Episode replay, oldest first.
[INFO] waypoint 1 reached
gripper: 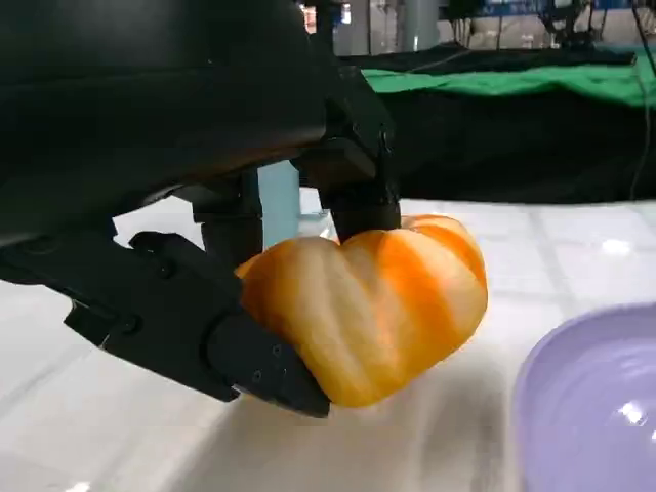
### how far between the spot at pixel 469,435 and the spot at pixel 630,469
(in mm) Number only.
56

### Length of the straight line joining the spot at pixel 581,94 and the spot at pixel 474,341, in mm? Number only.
483

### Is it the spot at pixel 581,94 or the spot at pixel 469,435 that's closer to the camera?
spot at pixel 469,435

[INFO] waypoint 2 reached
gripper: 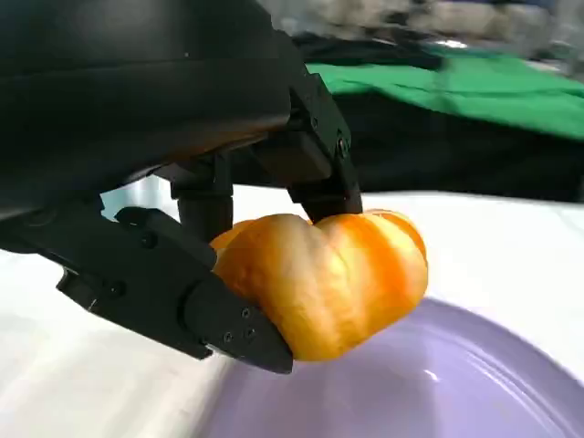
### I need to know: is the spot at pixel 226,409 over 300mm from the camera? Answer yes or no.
no

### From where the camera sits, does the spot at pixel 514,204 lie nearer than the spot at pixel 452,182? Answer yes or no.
yes

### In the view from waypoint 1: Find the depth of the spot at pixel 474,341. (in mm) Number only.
217

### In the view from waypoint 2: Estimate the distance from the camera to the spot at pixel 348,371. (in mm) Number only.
222

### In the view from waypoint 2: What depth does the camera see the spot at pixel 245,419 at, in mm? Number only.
192

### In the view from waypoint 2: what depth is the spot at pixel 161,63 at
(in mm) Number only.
62

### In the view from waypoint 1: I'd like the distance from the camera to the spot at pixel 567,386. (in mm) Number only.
174

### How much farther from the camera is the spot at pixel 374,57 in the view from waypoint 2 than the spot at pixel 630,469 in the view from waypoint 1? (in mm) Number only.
710

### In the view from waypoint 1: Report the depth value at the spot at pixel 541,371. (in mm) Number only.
174

